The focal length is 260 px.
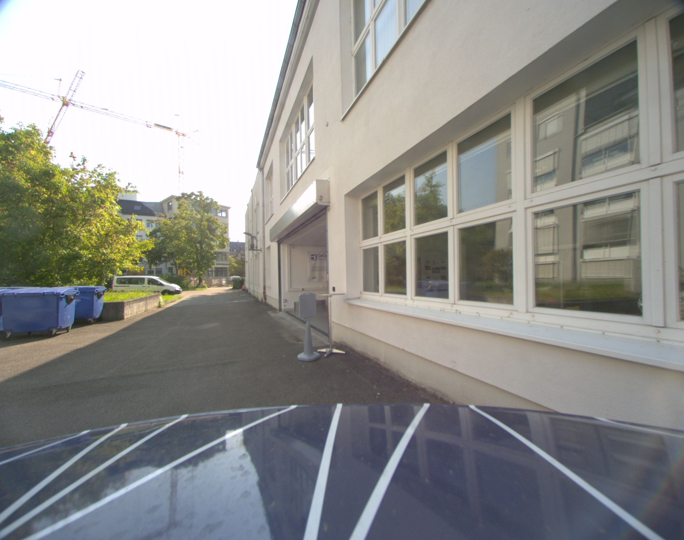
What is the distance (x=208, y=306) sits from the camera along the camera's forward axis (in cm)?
1585

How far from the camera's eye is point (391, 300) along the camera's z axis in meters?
6.34

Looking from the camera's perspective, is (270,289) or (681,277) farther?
(270,289)

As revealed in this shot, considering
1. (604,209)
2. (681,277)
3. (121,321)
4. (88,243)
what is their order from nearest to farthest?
1. (681,277)
2. (604,209)
3. (121,321)
4. (88,243)

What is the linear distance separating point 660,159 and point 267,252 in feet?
50.2

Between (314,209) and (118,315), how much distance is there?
9.27 m

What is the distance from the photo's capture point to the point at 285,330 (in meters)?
8.28

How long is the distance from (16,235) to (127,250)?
402 cm

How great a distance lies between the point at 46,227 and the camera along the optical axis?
11.1 metres

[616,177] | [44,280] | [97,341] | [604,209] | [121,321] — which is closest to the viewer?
[604,209]

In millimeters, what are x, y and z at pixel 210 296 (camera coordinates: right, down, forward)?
(-11566, 2361, 22499)

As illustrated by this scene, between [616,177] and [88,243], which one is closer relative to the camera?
[616,177]

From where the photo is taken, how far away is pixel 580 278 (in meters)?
7.28

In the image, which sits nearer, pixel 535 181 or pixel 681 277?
pixel 681 277

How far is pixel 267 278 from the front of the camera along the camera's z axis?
1538 cm

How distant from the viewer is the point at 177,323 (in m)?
9.93

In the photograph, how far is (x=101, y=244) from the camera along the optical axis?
38.1 ft

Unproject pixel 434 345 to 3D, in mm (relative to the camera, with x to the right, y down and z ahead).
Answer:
(1039, 847, 2876)

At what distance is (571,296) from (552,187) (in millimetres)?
5323

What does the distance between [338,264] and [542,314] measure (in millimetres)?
3711

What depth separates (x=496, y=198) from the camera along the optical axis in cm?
443

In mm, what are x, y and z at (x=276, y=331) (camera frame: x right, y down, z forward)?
(-2110, 1975, 8200)

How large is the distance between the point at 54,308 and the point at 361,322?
28.0 feet
